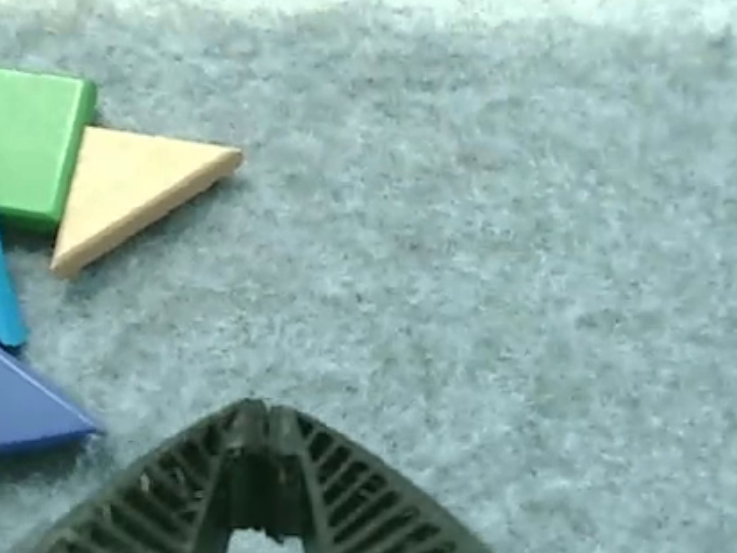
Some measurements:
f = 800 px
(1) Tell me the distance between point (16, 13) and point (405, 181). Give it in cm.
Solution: In the real scene, point (16, 13) and point (405, 181) are separated by 10.2 cm, point to point.
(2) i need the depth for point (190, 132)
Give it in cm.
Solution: Measured from the camera, point (190, 132) is 18.5 cm away.
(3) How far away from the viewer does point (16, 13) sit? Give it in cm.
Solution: The estimated depth of point (16, 13) from the camera is 18.9 cm.
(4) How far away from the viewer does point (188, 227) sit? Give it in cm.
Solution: The range from the camera to point (188, 227) is 17.8 cm.
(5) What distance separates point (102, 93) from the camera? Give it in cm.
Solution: Point (102, 93) lies at roughly 18.5 cm from the camera.
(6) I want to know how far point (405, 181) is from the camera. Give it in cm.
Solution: Seen from the camera, point (405, 181) lies at a depth of 18.9 cm.
